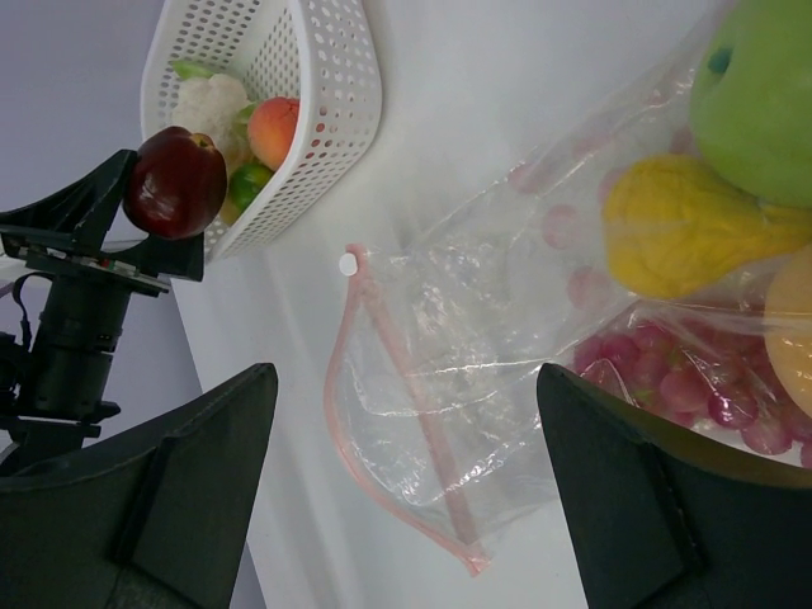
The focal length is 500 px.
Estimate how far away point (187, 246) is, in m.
0.430
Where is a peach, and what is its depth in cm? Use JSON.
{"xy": [272, 123], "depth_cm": 40.7}
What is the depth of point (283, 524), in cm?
65.8
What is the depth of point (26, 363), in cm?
36.2
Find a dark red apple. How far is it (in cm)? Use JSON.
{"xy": [179, 180], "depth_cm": 37.4}
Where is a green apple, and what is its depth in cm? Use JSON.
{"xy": [751, 95], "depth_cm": 15.8}
